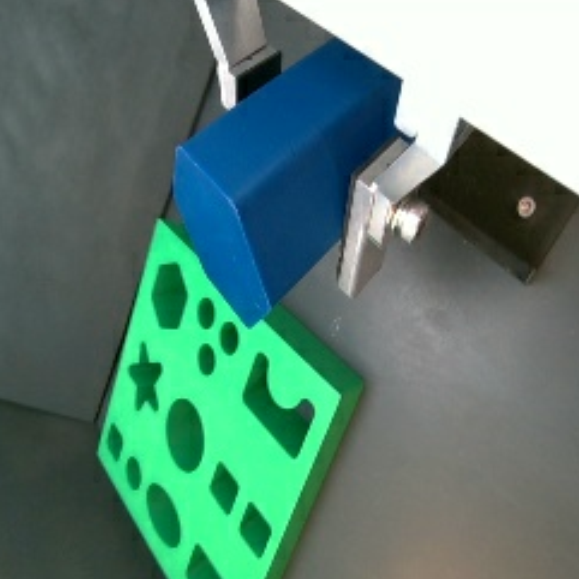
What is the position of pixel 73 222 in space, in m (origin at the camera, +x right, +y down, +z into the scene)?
(-0.248, -0.058, 0.421)

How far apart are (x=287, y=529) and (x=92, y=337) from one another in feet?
1.054

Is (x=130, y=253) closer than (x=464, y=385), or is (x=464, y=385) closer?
(x=464, y=385)

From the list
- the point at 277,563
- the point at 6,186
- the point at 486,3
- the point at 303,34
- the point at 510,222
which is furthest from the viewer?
the point at 6,186

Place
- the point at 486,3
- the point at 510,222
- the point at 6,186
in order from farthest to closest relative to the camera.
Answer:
1. the point at 6,186
2. the point at 510,222
3. the point at 486,3

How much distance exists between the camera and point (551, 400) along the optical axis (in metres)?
0.246

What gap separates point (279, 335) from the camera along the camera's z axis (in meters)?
0.302

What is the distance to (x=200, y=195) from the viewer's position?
117 mm

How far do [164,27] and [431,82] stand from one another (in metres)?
0.375

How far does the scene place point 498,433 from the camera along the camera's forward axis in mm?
262

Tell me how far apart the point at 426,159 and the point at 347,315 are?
0.216 meters

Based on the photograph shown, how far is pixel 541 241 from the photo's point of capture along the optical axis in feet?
0.801

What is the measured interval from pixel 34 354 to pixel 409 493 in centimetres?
45.7

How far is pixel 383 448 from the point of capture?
1.000 feet

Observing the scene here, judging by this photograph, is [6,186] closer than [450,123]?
No

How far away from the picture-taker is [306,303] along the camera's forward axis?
13.49 inches

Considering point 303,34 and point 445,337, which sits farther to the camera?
point 303,34

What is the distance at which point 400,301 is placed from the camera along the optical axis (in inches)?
11.75

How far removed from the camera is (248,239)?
0.107 m

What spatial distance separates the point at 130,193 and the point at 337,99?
1.173 ft

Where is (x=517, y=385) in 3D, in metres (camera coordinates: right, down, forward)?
(0.154, 0.049, 0.256)

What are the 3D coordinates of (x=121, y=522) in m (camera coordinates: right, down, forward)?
(-0.209, 0.217, 0.456)

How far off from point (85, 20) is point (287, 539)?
40.8 centimetres
